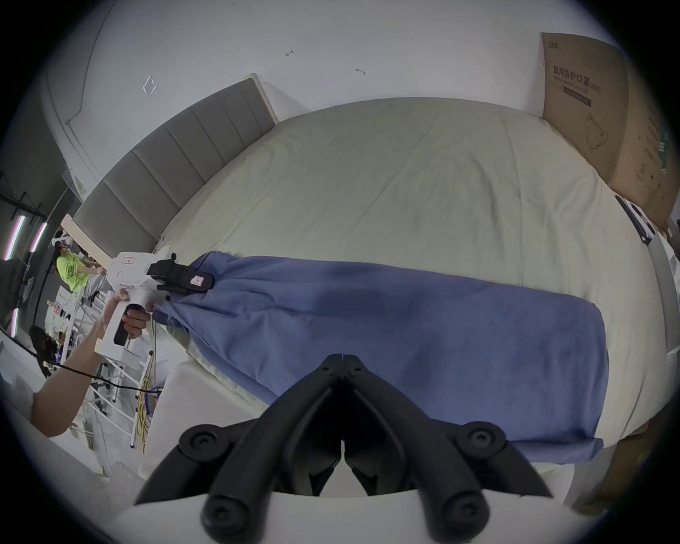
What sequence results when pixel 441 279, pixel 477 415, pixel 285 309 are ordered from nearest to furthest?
pixel 477 415 → pixel 441 279 → pixel 285 309

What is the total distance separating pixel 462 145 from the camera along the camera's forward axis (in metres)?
0.34

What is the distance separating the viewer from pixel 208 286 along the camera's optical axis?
273 millimetres

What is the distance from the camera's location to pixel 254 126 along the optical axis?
852 millimetres

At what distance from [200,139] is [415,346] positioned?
1.04 metres

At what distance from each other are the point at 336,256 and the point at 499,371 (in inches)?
8.72

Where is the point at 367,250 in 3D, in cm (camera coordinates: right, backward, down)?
(3.4, -24.8, -2.7)

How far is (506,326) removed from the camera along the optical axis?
144 mm

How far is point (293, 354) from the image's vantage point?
0.19 metres

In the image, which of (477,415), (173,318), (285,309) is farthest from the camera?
(173,318)

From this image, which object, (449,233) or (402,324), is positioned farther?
(449,233)

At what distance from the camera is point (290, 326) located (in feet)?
0.68

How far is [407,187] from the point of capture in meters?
0.29

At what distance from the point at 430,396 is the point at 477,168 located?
373 mm

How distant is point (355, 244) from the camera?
260mm

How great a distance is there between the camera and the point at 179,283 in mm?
259

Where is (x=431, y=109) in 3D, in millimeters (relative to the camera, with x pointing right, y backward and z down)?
(326, -514, -579)

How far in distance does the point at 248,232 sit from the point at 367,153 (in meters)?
0.30

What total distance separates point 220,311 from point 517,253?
0.39 m

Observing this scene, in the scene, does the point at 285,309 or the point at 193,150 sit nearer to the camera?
the point at 285,309

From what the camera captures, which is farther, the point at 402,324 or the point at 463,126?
the point at 463,126

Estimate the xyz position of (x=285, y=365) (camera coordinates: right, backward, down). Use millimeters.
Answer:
(-54, -183, 93)

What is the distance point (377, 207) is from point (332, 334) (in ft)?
0.64
